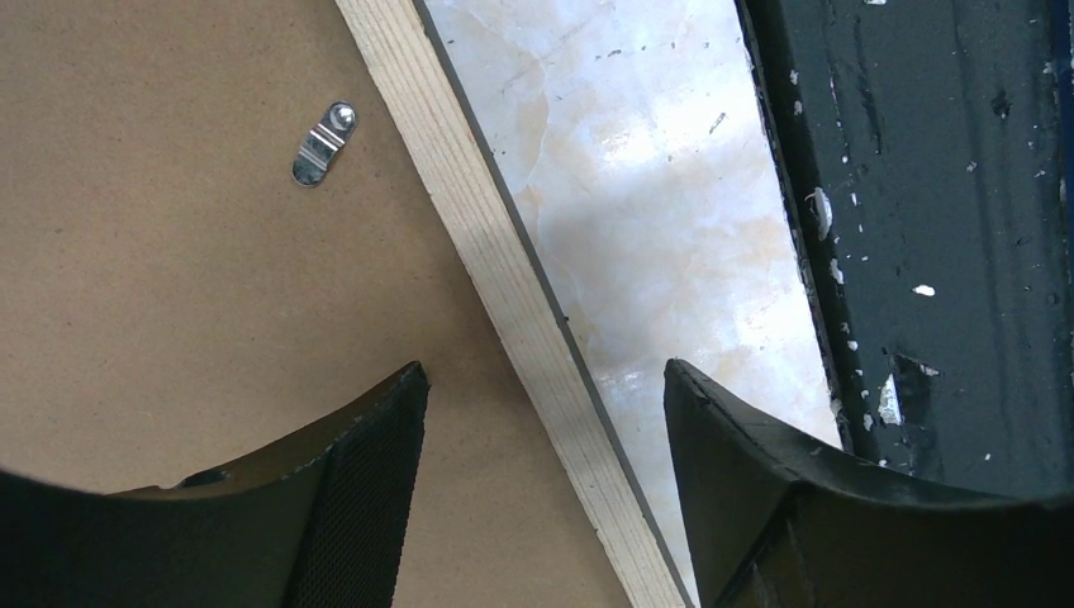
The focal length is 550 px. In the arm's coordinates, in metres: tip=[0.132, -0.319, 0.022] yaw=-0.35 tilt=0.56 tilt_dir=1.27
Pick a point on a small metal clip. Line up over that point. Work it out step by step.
Small metal clip: pixel (326, 138)
Where the gripper would land: (545, 374)
Gap right in the image ≈ -0.052 m
Gap up in the image ≈ 0.062 m
Image right, in the arm's axes = (cos(yaw), sin(yaw)) = (cos(-0.35), sin(-0.35)) = (0.939, -0.343)
Image up, in the arm's axes = (-sin(yaw), cos(yaw)) = (0.343, 0.939)
Move = gap right × image right + gap up × image up = -0.052 × (0.939, -0.343) + 0.062 × (0.343, 0.939) = (-0.028, 0.076) m
New position = tip + move = (0.132, -0.319) + (-0.028, 0.076) = (0.104, -0.243) m
Distance to move = √((-0.028)² + 0.076²) = 0.081 m
Lined up before the move (within 0.02 m)? 0.081 ≥ 0.02, so no
